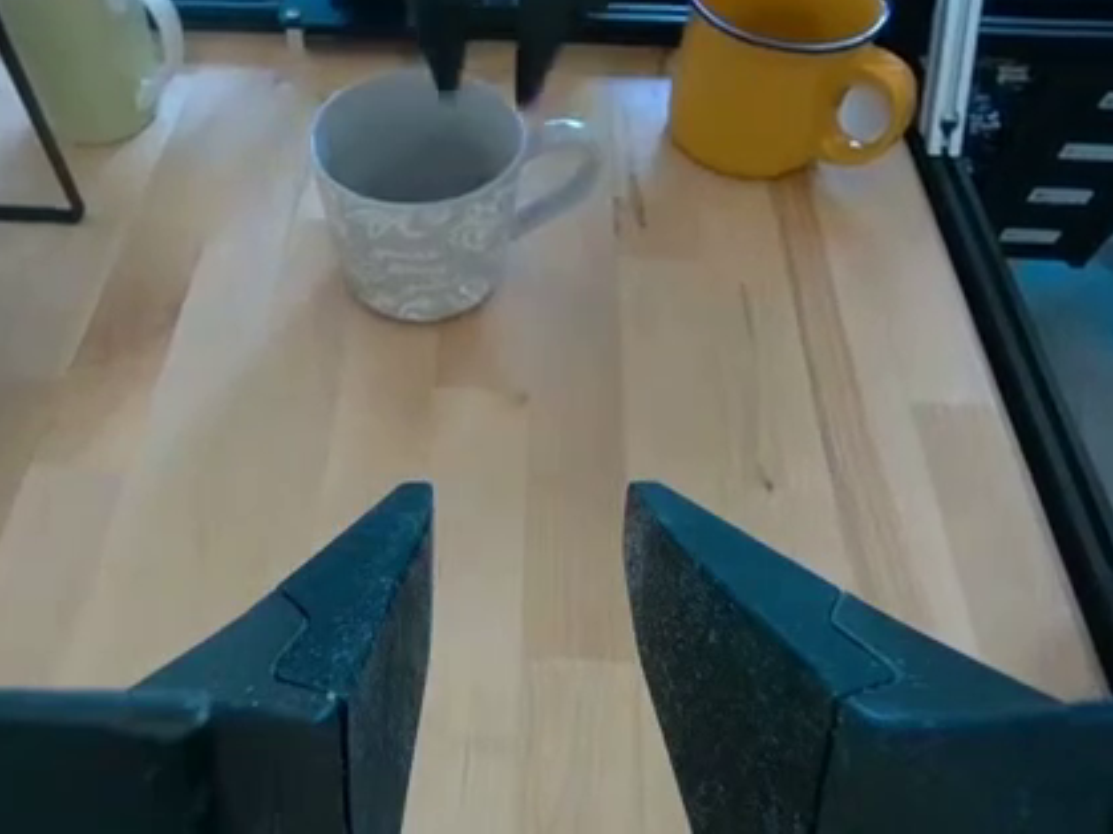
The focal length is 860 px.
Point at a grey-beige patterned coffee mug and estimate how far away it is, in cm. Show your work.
Location: (423, 155)
Opposite edges: (346, 90), (508, 248)
Size in the image = √((508 - 346)² + (248 - 90)²) = 226 px
Real size ≈ 11.5 cm
Depth = focal length × real size / size in the image = 860 × 11.5 / 226 = 43.8 cm
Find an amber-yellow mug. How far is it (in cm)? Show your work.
Location: (790, 6)
Opposite edges: (676, 59), (899, 59)
Size in the image = 899 - 676 = 223 px
Real size ≈ 12.0 cm
Depth = focal length × real size / size in the image = 860 × 12.0 / 223 = 46.3 cm
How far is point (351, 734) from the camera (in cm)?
6.0
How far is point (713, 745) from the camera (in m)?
0.078
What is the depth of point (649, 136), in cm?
55.6
